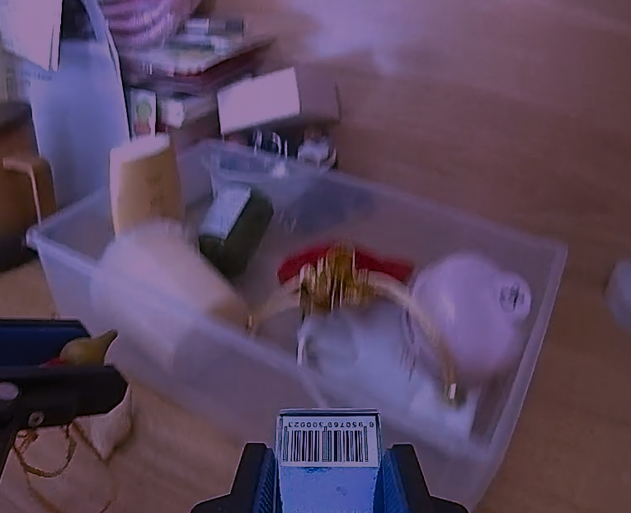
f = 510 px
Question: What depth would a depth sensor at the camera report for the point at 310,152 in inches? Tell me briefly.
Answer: The point at 310,152 sits 15 in from the camera.

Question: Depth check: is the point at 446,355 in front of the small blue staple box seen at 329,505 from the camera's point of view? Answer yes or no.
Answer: No.

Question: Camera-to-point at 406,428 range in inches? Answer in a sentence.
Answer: Relative to the camera, the point at 406,428 sits at a depth of 6 in.

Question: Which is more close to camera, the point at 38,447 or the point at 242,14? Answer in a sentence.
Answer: Of the point at 38,447 and the point at 242,14, the camera is closer to the point at 38,447.

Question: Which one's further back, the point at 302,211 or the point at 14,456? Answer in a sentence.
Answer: Comparing the point at 302,211 with the point at 14,456, the object at greater depth is the point at 302,211.

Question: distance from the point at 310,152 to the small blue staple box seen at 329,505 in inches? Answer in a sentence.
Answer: The direct distance between the point at 310,152 and the small blue staple box seen at 329,505 works out to 12 in.

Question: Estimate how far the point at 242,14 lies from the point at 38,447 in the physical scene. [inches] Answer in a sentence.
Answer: The 3D distance between the point at 38,447 and the point at 242,14 comes to 15 in.

